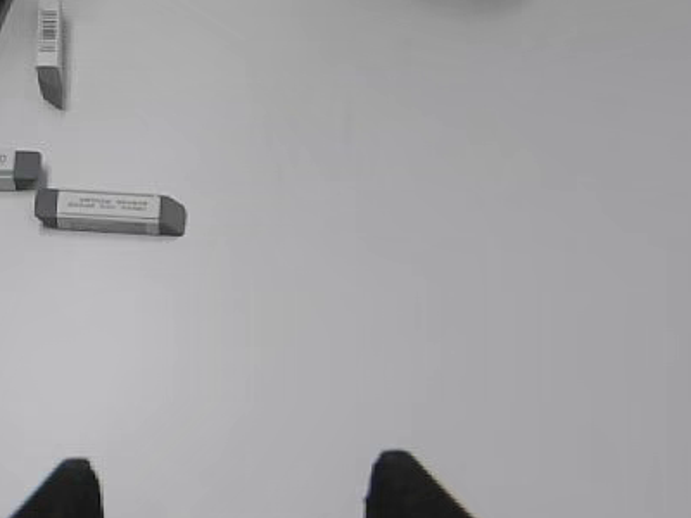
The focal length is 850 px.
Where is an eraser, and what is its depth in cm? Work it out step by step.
Pixel: (104, 211)
Endpoints: (35, 208), (185, 216)
Apparent size = √((185 - 35)² + (216 - 208)²) = 150 px
Real size ≈ 6.4 cm
Distance = focal length · real size / apparent size = 850 · 6.4 / 150 = 36.3 cm
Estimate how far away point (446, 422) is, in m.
0.34
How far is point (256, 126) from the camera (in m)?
0.40
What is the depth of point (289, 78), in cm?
41.5
